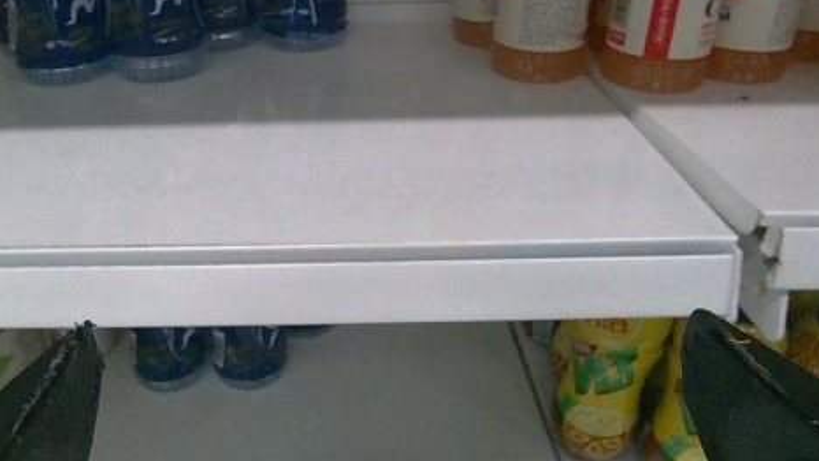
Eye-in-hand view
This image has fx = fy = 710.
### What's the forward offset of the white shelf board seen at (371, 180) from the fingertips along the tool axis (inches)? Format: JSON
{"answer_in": 9.7}

